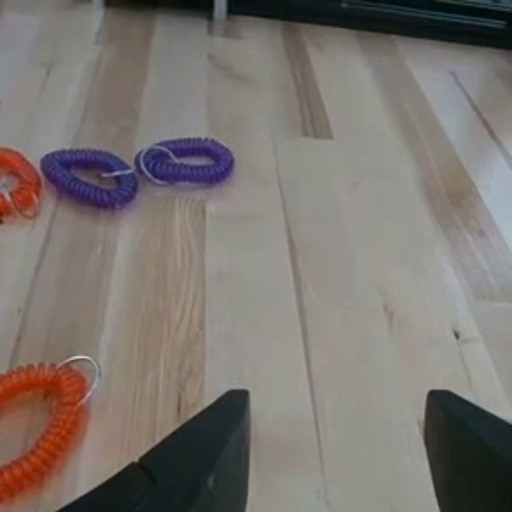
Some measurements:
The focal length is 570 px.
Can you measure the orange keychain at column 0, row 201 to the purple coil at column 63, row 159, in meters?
0.047 meters.
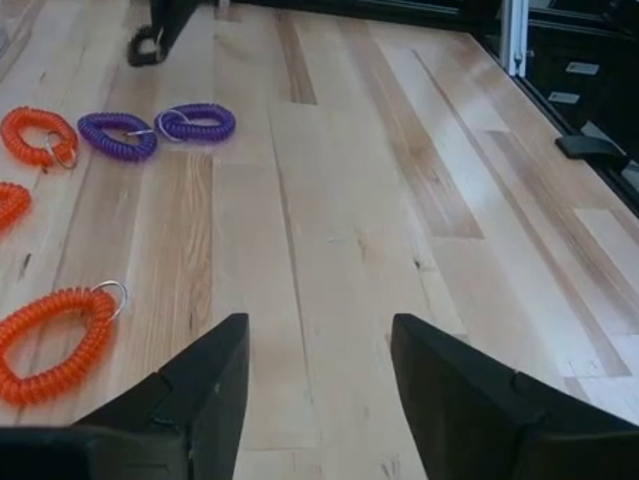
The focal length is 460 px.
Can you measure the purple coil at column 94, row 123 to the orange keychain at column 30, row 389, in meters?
0.199 meters.
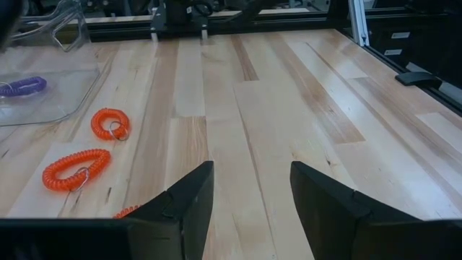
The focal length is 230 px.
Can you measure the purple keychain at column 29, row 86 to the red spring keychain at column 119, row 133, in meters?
0.198 meters.
